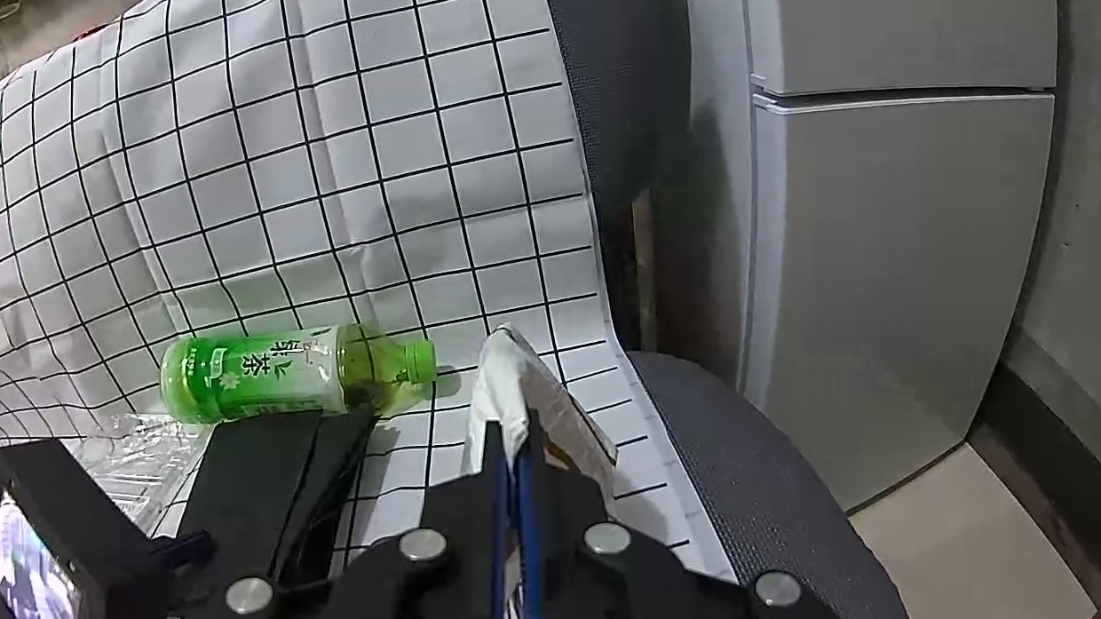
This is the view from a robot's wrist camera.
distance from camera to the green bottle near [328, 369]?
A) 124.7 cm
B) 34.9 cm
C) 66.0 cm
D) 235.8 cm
B)
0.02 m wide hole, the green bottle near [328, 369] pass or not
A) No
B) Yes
A)
